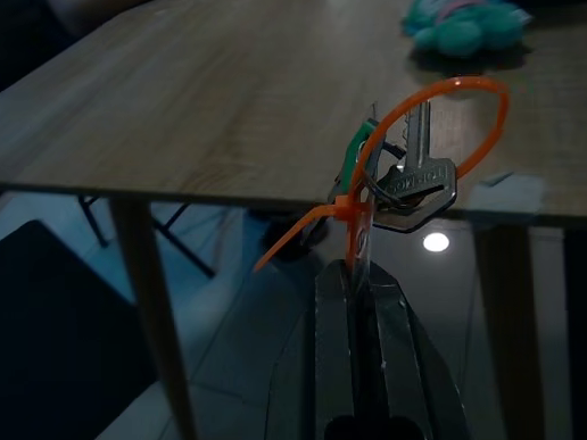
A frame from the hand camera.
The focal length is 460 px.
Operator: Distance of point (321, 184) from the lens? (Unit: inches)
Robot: 10.8 in
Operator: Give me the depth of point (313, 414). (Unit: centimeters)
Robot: 6.9 cm
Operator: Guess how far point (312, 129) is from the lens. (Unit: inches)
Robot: 12.8 in
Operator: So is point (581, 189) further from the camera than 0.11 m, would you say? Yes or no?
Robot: yes
